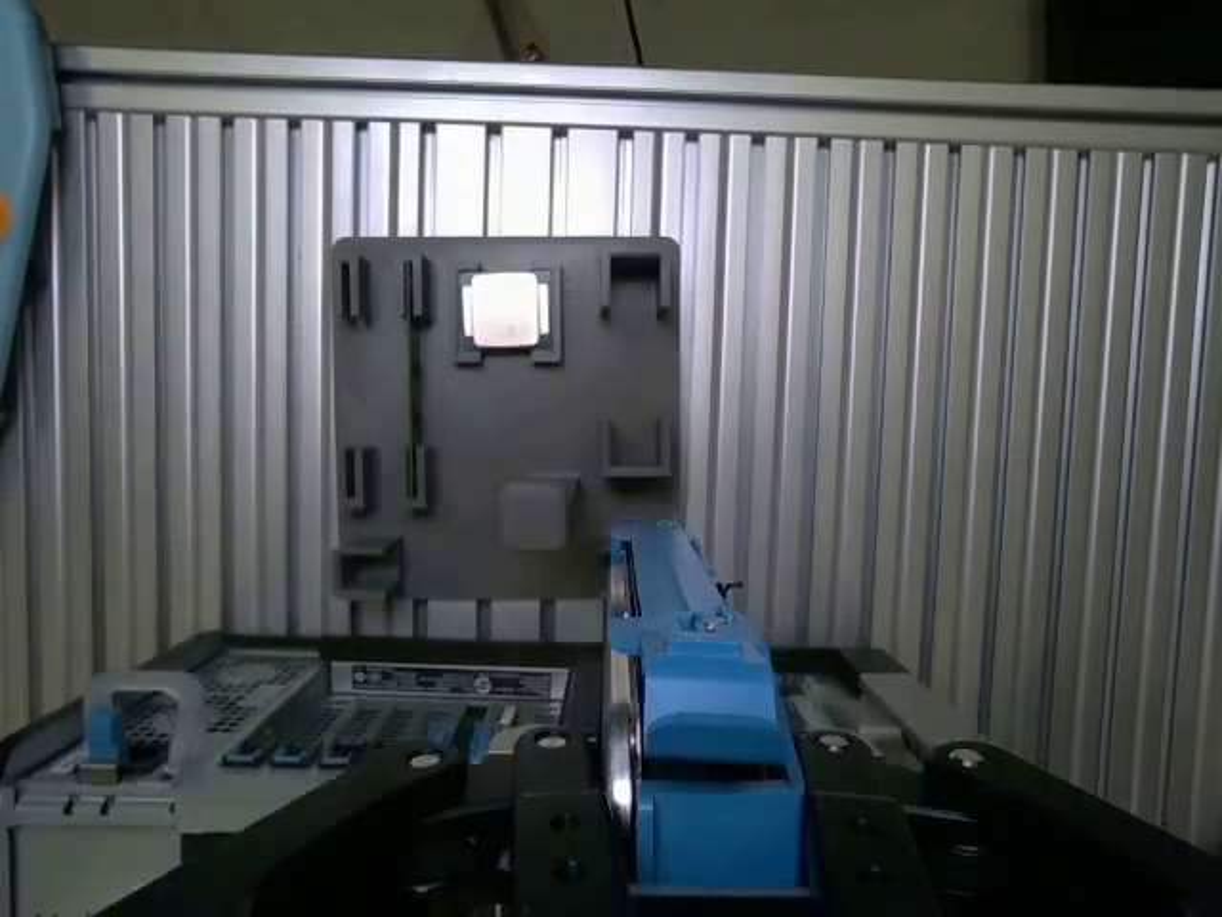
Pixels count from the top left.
Say the depth of the grey fixture plate at [506, 430]. Measure in inches.
Answer: The grey fixture plate at [506, 430] sits about 17.8 inches away.
Next, the distance between the square chip at [506, 312] and the grey fixture plate at [506, 430]. Measure in inches.
Answer: They're about 2.7 inches apart.
How wide does the grey fixture plate at [506, 430] measure, in inches?
Answer: That'd be about 8.2 inches.
How far does the square chip at [506, 312] lie from the point of view of this shot, in inches?
Answer: I'd say 17.0 inches.
The disk at [673, 660] is how far from the camera, in inches?
Answer: The camera is 4.5 inches from the disk at [673, 660].
